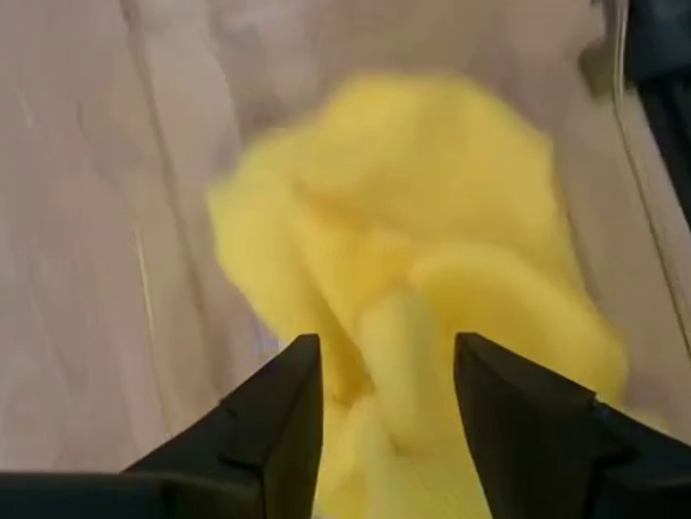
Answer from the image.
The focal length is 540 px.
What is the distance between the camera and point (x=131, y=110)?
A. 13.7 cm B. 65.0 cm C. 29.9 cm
C

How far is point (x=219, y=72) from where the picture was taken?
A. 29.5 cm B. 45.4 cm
A

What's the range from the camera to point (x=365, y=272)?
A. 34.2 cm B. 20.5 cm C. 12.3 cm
B

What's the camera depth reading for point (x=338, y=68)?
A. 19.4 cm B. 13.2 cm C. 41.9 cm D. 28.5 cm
D

